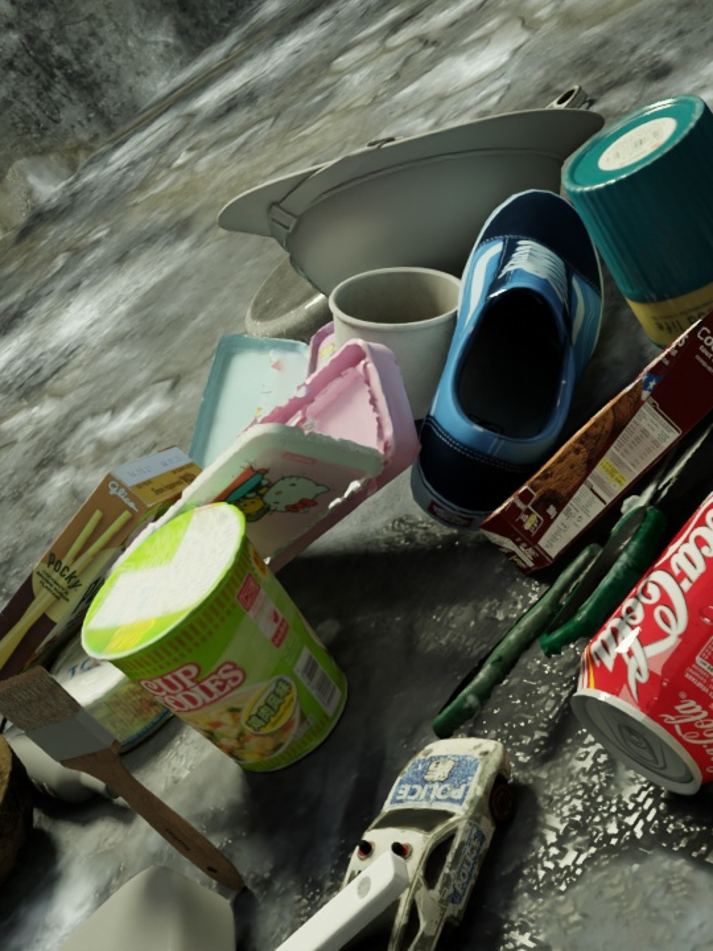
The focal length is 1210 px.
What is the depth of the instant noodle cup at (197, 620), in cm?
59.2
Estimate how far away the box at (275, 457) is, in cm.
65.9
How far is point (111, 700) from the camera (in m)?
0.693
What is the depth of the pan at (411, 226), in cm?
101.3
